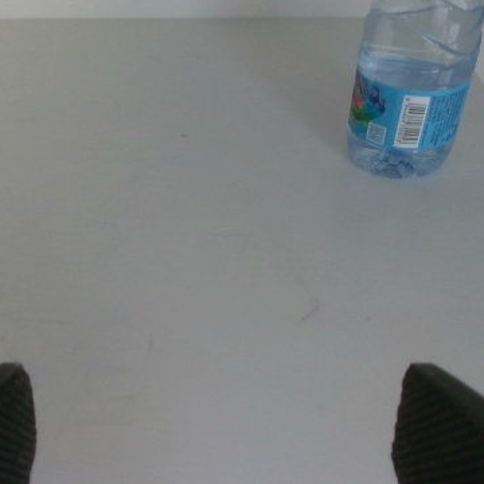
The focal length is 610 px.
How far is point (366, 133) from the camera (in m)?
0.368
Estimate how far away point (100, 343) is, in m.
0.283
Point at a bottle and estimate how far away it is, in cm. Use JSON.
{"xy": [422, 32], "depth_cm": 31.7}
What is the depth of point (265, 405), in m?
0.256
